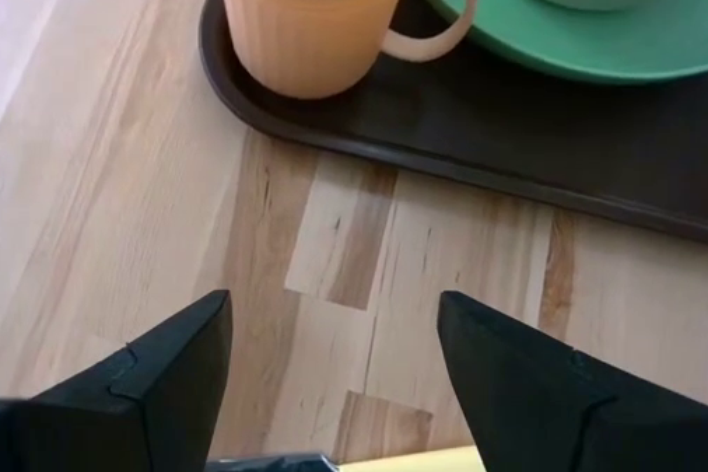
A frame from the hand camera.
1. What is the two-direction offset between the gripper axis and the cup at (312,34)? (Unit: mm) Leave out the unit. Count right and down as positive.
[-6, -70]
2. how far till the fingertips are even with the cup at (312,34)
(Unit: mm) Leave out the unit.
113
